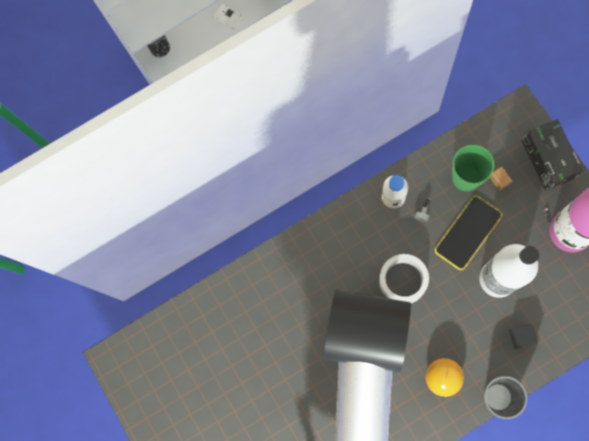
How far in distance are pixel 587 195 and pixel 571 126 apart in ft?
3.554

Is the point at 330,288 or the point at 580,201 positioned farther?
the point at 330,288

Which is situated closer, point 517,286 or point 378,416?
point 378,416

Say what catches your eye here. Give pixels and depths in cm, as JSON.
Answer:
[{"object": "box", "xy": [551, 154], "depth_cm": 161.1}, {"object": "bottle", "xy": [394, 191], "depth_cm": 158.2}]

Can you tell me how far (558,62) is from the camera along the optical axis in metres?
2.466

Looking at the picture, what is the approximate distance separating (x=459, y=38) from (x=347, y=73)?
375 millimetres

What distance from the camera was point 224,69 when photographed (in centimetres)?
138.5

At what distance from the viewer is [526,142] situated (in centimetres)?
166.2

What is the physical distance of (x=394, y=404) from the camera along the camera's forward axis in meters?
1.601

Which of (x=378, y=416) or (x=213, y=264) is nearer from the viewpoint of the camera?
(x=378, y=416)

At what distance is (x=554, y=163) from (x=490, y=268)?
10.78 inches

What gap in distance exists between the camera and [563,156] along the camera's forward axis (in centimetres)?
160.8

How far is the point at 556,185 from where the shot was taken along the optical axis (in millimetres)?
1652

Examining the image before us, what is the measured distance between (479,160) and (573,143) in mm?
907

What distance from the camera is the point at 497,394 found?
158.7 centimetres

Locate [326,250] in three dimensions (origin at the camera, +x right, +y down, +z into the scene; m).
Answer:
(0.066, 0.062, 1.674)

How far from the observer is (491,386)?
1591mm

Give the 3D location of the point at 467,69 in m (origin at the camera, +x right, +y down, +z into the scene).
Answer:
(0.535, -0.467, 2.482)
